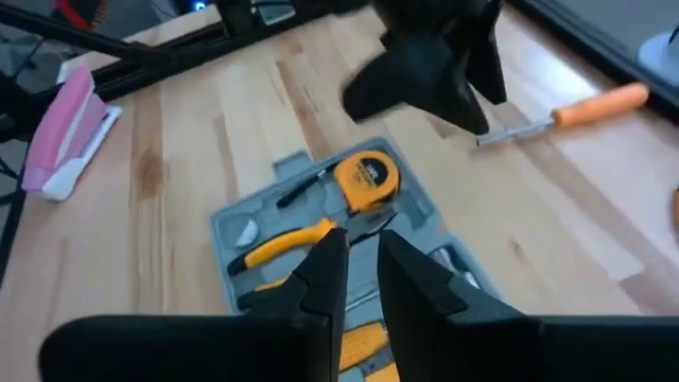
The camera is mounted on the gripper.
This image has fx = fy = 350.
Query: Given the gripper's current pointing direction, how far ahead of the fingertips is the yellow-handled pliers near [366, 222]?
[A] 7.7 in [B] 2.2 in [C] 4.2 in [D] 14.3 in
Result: [A]
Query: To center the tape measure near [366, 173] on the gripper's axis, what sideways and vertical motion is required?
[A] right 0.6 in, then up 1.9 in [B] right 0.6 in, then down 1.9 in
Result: [B]
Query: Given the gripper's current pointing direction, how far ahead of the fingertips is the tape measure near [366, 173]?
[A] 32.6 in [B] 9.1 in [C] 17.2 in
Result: [B]
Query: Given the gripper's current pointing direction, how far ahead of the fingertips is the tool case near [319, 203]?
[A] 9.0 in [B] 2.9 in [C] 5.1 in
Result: [A]
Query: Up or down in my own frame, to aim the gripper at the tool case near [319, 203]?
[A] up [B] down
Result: [B]
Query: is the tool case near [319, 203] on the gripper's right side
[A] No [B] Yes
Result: [A]
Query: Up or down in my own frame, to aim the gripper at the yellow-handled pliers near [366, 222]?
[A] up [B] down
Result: [B]
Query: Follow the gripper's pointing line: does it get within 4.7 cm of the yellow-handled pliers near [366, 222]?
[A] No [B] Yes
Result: [A]
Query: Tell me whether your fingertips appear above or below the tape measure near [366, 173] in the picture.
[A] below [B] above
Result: [A]
